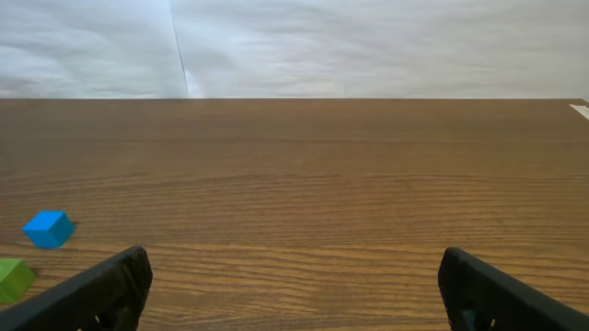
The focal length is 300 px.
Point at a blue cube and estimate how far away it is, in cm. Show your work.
Pixel: (48, 229)
Opposite edges: (36, 213), (62, 244)
Apparent size = √((62 − 36)² + (244 − 213)²) = 40 px
Physical size ≈ 4.1 cm
Depth = focal length × physical size ÷ apparent size = 300 × 4.1 ÷ 40 = 30.8 cm
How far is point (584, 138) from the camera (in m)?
0.47
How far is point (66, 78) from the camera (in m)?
0.61
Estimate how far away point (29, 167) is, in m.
0.42
